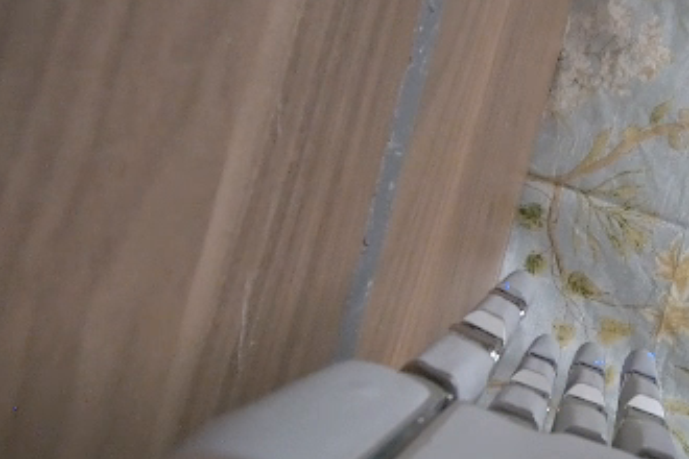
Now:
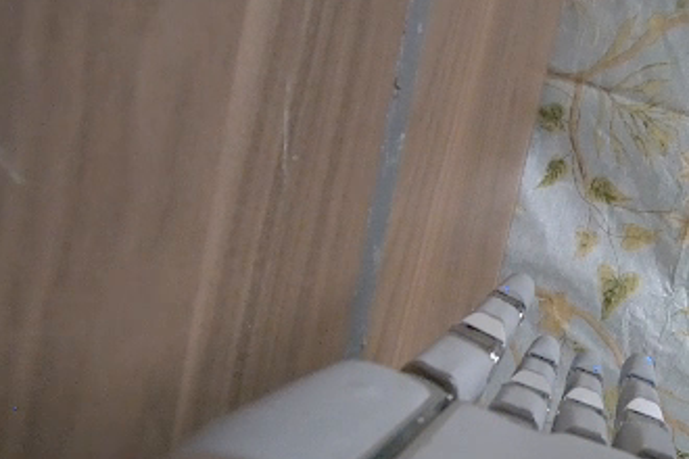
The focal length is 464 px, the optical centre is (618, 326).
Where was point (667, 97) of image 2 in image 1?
[641, 200]
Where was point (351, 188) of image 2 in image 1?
[312, 343]
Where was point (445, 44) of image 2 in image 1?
[418, 187]
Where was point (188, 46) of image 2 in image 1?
[142, 277]
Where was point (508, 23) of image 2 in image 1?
[485, 148]
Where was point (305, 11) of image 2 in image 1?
[270, 207]
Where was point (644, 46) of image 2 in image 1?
[619, 155]
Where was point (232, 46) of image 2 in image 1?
[189, 262]
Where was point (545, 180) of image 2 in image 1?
[524, 275]
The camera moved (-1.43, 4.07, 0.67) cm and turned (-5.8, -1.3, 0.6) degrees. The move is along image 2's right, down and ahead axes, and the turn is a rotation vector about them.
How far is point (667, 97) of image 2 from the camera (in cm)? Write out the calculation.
In image 1: (641, 200)
Lens distortion: small, but non-square pixels can throw off triangulation
Depth ≈ 44.8 cm
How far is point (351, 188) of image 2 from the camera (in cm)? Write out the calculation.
In image 1: (312, 343)
Lens distortion: small, but non-square pixels can throw off triangulation
Depth ≈ 19.2 cm
